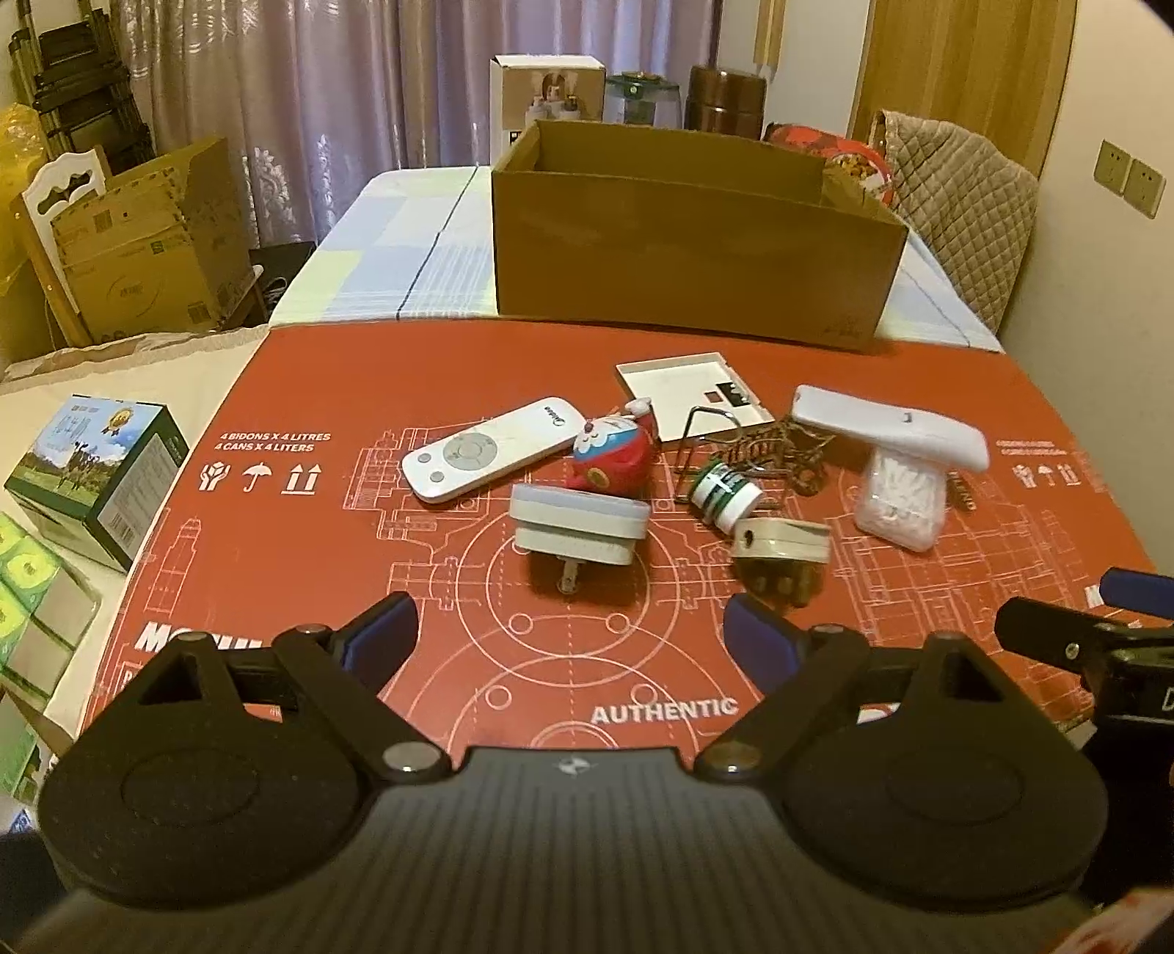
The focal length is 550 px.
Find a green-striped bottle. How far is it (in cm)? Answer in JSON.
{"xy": [723, 495], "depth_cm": 28.8}
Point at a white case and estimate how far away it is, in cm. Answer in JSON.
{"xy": [891, 434], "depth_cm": 31.0}
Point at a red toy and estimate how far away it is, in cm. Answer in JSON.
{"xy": [613, 459], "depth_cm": 28.8}
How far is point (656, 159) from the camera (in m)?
0.520
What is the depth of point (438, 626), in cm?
25.7
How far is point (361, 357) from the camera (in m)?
0.412
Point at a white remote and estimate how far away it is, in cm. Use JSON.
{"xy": [485, 456], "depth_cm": 31.7}
